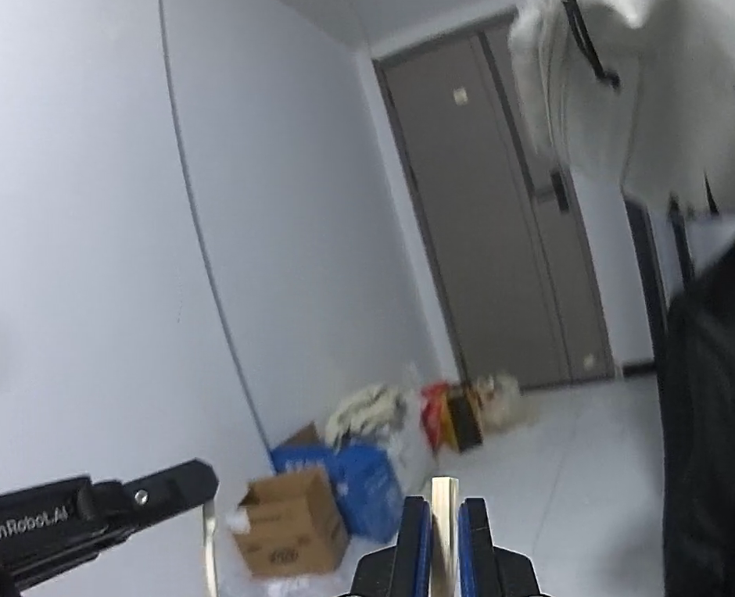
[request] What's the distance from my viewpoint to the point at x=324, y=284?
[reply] 180.6 cm
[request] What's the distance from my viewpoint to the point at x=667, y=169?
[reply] 26.8 cm
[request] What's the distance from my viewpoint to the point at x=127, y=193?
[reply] 114.5 cm
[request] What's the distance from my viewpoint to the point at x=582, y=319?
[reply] 213.6 cm
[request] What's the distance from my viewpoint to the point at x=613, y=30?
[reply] 22.1 cm
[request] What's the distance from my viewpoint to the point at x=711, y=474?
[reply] 26.7 cm
